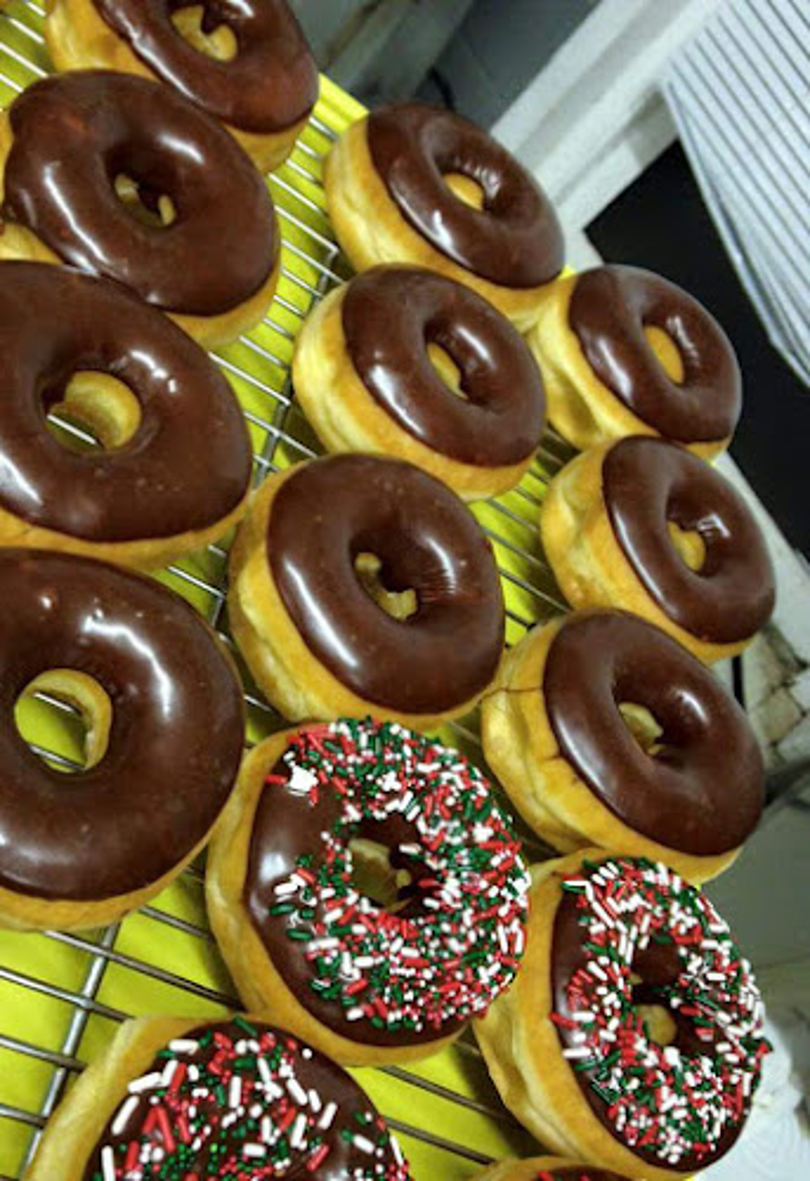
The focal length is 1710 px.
Q1. Please give distance of the chocolate glazed donut located at [409, 560] from the spot at pixel [109, 88]. Tell me briefly.
A1. approx 6.8 inches

Q2. How far is the spot at pixel [173, 764] away from the spot at pixel [438, 426]? Tell me briefly.
A2. Just about 6.5 inches.

Q3. Order the chocolate glazed donut located at [409, 560] and the spot at pixel [173, 764] by distance to the camera: which is closest? Tell me briefly.
A3. It looks like the spot at pixel [173, 764] is nearer.

